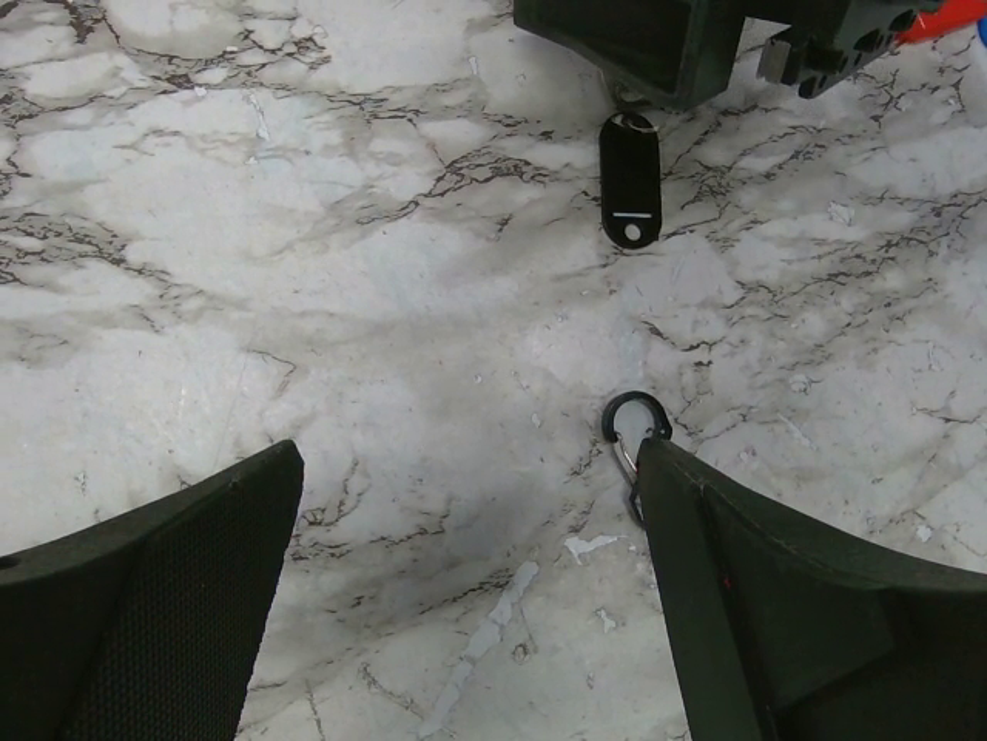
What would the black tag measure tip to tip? 4.9 cm
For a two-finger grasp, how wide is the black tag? 2.1 cm
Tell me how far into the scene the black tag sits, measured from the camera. 21.3 cm
